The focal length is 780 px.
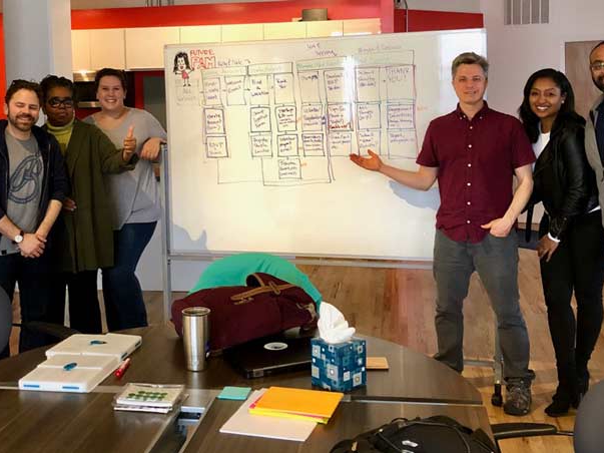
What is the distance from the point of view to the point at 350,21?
7.93 metres

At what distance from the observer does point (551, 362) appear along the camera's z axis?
4.30 m

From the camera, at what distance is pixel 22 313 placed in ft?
11.5

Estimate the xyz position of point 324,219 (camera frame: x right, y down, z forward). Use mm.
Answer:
(114, -34, 4122)

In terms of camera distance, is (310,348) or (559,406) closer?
(310,348)

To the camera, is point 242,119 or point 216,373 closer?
point 216,373

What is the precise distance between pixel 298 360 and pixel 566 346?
1913 mm

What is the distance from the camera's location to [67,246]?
11.6 ft

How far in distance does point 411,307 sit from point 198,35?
4090mm

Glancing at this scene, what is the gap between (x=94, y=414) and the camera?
5.30 ft

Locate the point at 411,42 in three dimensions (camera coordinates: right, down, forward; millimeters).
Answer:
(529, -895, 3855)

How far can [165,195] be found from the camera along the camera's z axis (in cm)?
432

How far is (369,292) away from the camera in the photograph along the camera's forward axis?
248 inches

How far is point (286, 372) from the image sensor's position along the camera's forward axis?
74.3 inches

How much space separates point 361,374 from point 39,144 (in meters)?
2.11

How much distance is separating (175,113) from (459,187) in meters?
1.67

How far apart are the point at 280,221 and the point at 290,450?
9.09 ft

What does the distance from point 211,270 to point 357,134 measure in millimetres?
1509

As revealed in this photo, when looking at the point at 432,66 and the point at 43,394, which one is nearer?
the point at 43,394

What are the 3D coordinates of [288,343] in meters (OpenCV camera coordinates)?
(-0.03, 0.31, 2.05)

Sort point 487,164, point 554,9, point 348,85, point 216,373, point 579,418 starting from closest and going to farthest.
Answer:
point 579,418 < point 216,373 < point 487,164 < point 348,85 < point 554,9

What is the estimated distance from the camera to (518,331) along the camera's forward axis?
11.4 ft

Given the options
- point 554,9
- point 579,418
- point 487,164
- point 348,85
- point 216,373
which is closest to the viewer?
point 579,418
